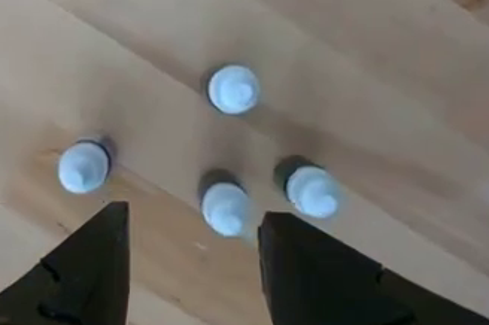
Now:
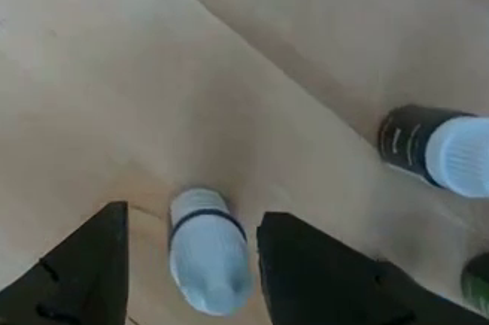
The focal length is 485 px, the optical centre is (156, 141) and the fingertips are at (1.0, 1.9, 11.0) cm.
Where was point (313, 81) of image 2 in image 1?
[158, 59]
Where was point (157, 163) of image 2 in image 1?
[64, 121]
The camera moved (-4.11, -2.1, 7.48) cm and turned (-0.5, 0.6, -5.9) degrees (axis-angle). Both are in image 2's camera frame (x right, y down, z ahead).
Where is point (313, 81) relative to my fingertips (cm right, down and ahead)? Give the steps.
In image 1: (158, 59)
Lens distortion: small
Without the rotation = (158, 59) rotated by (0.5, -0.6, 5.9) degrees = (162, 55)
Disparity in x = 162 - 313 = -151 px
Pixels from centre = 162 - 156 = 6 px
Depth = (focal length * move right - pixels from centre * move ahead) / disparity = (485 * (-4.11) - 6 * 7.48) / (-151) = (-1993.35 - 44.88) / (-151) = -2038.23 / (-151) = 13.5 cm
Right of the camera = (x - centre x) * depth / focal length = (313 - 156) * 13.5 / 485 = 4.4 cm
Down from the camera = (y - centre y) * depth / focal length = (81 - 141) * 13.5 / 485 = -1.7 cm
Offset = (right, down, depth) - fingertips = (4.4, -1.7, 13.5) - (1.0, 1.9, 11.0) = (3.4, -3.6, 2.5) cm
Would closing now pinch that exact spot? no
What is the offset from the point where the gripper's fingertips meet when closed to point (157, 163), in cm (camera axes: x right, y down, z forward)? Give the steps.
In image 1: (64, 121)
Lens distortion: small
Without the rotation = (64, 121) rotated by (0.5, -0.6, 5.9) degrees = (61, 107)
Disparity in x = 61 - 157 = -96 px
Pixels from centre = 61 - 156 = -95 px
Depth = (focal length * move right - pixels from centre * move ahead) / disparity = (485 * (-4.11) - (-95) * 7.48) / (-96) = (-1993.35 - (-710.6)) / (-96) = -1282.75 / (-96) = 13.4 cm
Right of the camera = (x - centre x) * depth / focal length = (157 - 156) * 13.4 / 485 = 0.0 cm
Down from the camera = (y - centre y) * depth / focal length = (163 - 141) * 13.4 / 485 = 0.6 cm
Offset = (right, down, depth) - fingertips = (0.0, 0.6, 13.4) - (1.0, 1.9, 11.0) = (-1.0, -1.3, 2.4) cm
Would closing now pinch that exact spot? no
